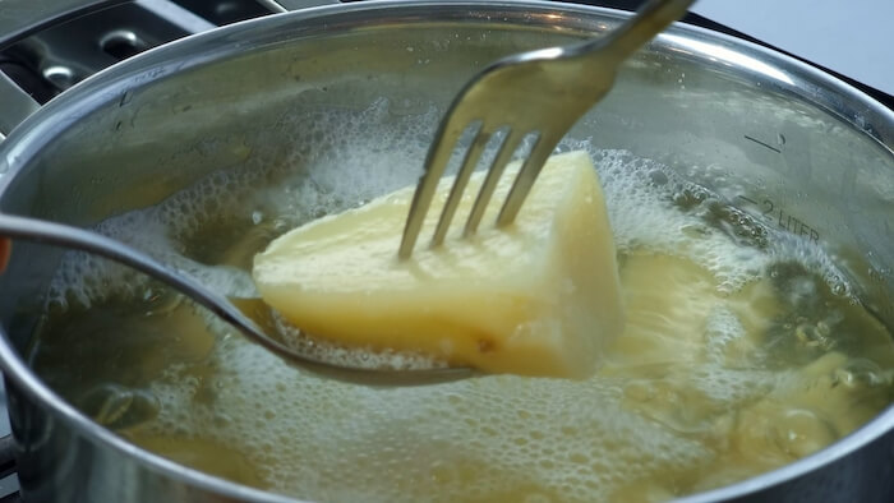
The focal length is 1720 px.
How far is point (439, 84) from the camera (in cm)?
45.0
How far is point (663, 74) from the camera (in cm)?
43.8
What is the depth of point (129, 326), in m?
0.399
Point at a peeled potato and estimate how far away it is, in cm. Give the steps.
Pixel: (462, 280)
Opposite edges: (258, 282), (616, 275)
Size in the image = sqrt((616 - 258)^2 + (282 - 275)^2) = 358 px
True size ≈ 7.3 cm
Depth = focal length * true size / size in the image = 1720 * 7.3 / 358 = 35.1 cm
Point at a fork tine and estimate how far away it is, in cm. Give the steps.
Pixel: (428, 184)
Opposite edges: (401, 258), (452, 119)
Size in the image = sqrt((452 - 401)^2 + (258 - 119)^2) = 148 px
True size ≈ 3.0 cm
Depth = focal length * true size / size in the image = 1720 * 3.0 / 148 = 34.9 cm
